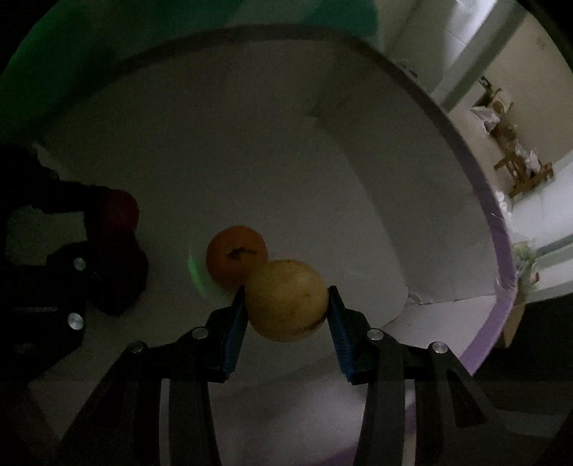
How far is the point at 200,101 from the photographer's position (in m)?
0.171

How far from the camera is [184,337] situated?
0.073m

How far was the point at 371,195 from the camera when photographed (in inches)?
8.97

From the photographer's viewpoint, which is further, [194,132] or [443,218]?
[194,132]

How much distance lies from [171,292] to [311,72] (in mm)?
254

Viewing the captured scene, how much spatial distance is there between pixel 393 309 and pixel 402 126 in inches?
7.02

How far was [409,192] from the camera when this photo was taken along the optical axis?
18.5cm

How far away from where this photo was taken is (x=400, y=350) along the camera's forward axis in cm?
6.5

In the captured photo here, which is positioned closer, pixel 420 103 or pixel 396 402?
pixel 396 402

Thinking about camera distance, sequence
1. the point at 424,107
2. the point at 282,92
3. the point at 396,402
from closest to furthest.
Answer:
the point at 396,402
the point at 424,107
the point at 282,92

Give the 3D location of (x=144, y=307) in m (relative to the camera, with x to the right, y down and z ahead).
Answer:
(-0.126, 0.061, 0.156)

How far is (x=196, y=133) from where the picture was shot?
0.207 m

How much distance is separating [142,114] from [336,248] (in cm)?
22.8

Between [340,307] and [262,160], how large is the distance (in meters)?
0.171

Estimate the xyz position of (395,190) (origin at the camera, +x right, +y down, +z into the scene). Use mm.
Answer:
(108, -47, 200)

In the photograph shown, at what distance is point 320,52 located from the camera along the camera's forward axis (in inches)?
6.23

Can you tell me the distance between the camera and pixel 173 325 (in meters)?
0.159
